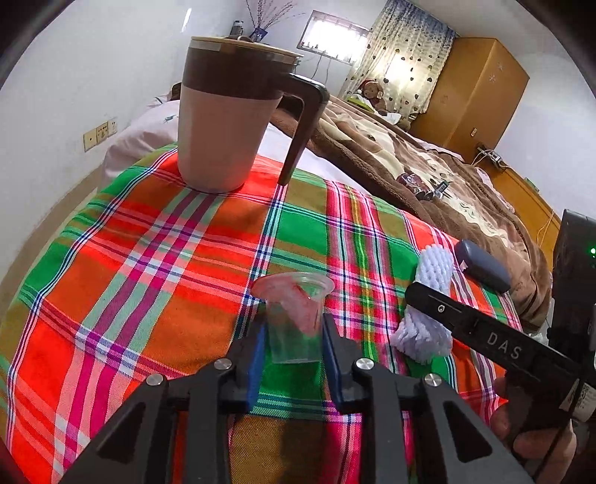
Which is the far one, the spot at pixel (301, 256) or the spot at pixel (292, 185)? Answer in a sentence. That's the spot at pixel (292, 185).
Is the spot at pixel (393, 167) farther from the camera than the spot at pixel (125, 337), or is it the other way around? Answer in a sentence. The spot at pixel (393, 167) is further away.
Is the spot at pixel (114, 358) out past 0.05 meters from the camera? Yes.
Identify whichever of the spot at pixel (387, 242) and the spot at pixel (236, 432) lies farther from the camera. Tell me briefly. Looks like the spot at pixel (387, 242).
Calculate the distance from the spot at pixel (387, 242) to the spot at pixel (301, 256). I need it in meters. Tell me briefly. Around 0.098 meters.
